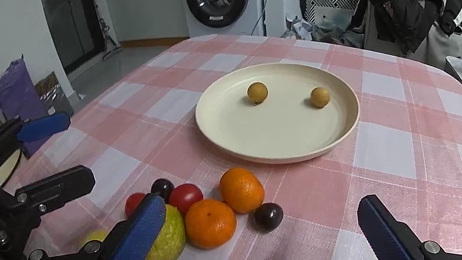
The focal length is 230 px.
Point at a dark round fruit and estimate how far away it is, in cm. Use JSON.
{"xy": [268, 215], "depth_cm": 17.1}
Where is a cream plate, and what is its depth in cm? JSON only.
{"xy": [283, 129], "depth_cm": 26.9}
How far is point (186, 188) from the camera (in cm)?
18.9
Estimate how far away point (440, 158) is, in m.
0.21
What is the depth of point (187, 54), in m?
0.49
